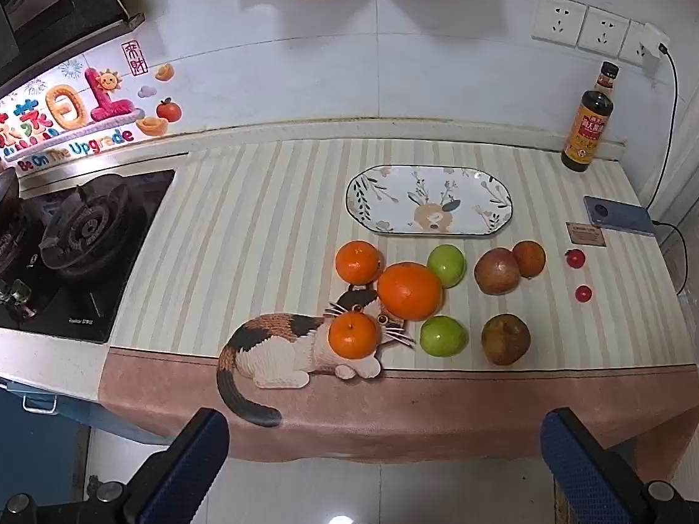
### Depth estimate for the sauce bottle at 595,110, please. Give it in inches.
21.9 inches

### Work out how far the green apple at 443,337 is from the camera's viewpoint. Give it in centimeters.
47.0 centimeters

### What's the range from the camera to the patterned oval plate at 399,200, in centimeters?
63.2 centimeters

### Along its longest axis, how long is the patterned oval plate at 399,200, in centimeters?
28.0 centimeters

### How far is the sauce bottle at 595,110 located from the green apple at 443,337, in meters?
0.512 meters

